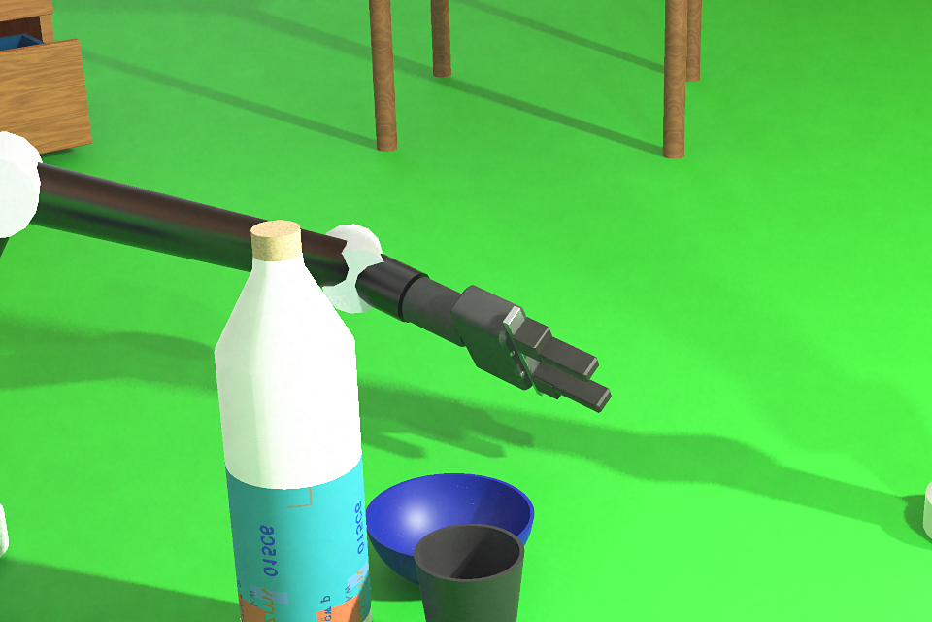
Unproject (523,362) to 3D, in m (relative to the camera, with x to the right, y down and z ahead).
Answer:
(0.047, 0.042, 1.333)

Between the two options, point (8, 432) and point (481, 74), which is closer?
point (8, 432)

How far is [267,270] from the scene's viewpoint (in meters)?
1.000

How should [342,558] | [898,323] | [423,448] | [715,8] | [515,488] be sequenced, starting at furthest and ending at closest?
[715,8] → [898,323] → [423,448] → [515,488] → [342,558]

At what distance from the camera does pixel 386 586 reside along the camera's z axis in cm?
120.6

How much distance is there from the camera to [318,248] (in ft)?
4.481

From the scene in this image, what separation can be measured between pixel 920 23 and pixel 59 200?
1.939 metres

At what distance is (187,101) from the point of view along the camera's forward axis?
244.6cm

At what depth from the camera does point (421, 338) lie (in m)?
1.617

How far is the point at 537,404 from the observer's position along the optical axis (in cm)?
147.4

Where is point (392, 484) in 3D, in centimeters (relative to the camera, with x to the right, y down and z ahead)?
(-6.0, 14.2, 134.7)

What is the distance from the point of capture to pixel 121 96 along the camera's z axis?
248.3 centimetres

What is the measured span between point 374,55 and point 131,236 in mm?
959

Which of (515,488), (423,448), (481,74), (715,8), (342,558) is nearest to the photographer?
(342,558)

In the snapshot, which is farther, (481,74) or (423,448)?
(481,74)

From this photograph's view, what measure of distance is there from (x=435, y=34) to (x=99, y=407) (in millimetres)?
1167

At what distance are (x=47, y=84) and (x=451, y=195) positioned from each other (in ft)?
1.844

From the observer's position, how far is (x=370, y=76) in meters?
2.549

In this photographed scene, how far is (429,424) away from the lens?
1446mm

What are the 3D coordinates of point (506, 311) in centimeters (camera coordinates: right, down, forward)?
(3.2, 0.0, 130.1)

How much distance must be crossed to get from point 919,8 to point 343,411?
2.110 m

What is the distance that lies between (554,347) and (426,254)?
22.04 inches
